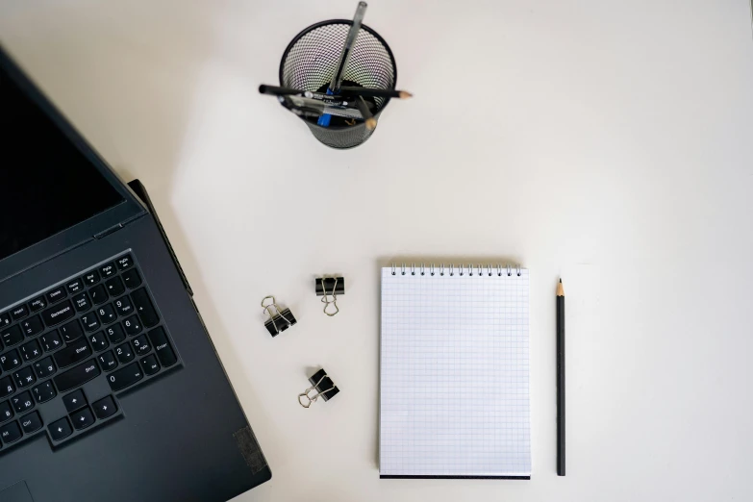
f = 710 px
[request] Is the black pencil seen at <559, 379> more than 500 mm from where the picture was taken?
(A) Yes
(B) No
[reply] (A) Yes
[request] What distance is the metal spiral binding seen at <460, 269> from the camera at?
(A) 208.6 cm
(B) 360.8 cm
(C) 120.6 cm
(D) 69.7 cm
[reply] (D) 69.7 cm
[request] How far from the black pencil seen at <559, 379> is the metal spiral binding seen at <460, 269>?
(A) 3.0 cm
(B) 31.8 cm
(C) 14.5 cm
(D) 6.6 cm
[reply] (C) 14.5 cm
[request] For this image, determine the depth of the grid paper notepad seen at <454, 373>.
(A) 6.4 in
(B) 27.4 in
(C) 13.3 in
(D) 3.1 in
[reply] (B) 27.4 in
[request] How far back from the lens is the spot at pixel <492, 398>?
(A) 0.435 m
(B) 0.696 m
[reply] (B) 0.696 m
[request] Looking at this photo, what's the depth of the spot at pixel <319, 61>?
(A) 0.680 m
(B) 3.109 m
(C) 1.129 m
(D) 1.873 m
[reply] (A) 0.680 m
